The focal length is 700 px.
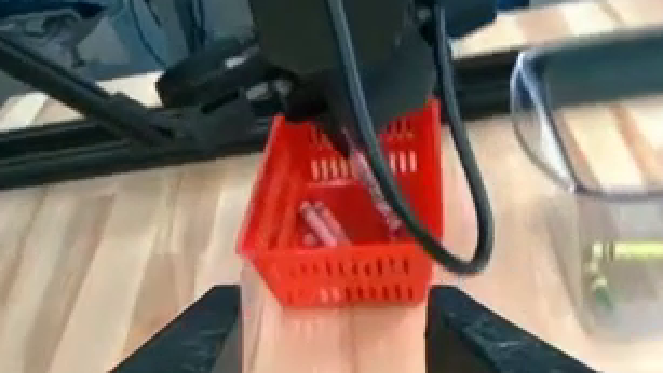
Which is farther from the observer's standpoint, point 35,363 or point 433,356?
point 35,363

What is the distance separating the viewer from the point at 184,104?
0.377 m

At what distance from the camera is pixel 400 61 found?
309 mm

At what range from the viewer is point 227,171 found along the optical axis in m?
0.558

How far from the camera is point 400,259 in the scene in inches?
15.26

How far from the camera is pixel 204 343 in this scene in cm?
8.3

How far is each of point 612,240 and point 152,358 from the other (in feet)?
0.999

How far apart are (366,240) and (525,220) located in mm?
101

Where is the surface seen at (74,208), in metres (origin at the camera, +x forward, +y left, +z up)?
(0.554, 0.208, -0.018)

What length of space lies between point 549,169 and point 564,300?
95 millimetres

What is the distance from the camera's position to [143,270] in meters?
0.474

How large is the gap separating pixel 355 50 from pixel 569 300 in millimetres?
203

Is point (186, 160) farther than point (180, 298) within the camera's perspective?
Yes

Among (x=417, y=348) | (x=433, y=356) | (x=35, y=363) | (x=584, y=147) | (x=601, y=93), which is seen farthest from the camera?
(x=601, y=93)

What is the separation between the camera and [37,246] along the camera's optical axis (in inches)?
20.35

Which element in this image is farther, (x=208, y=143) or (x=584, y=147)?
(x=208, y=143)

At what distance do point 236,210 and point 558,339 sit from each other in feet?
0.799

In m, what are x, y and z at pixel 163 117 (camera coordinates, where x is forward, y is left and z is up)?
(0.572, 0.139, 0.056)

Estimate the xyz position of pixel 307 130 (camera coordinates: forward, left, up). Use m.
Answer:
(0.521, 0.019, 0.041)

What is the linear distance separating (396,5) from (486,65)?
339 mm

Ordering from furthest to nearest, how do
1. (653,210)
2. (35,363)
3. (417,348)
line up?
1. (35,363)
2. (417,348)
3. (653,210)

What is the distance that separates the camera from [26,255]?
51.1cm

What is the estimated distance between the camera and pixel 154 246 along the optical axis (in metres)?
0.493
